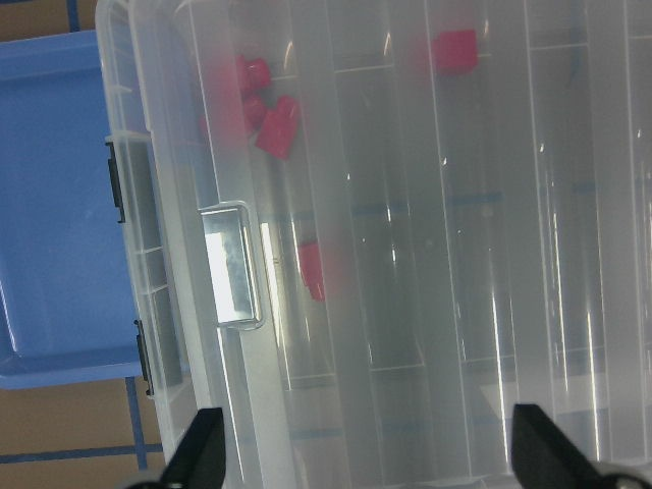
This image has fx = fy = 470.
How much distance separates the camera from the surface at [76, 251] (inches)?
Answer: About 18.9in
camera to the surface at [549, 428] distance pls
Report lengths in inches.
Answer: About 5.0in
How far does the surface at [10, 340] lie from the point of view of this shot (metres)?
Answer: About 0.491m
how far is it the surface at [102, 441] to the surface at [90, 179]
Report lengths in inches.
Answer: About 11.1in
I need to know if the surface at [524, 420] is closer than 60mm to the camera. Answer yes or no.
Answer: No
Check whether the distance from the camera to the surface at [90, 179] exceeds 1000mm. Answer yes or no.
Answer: No
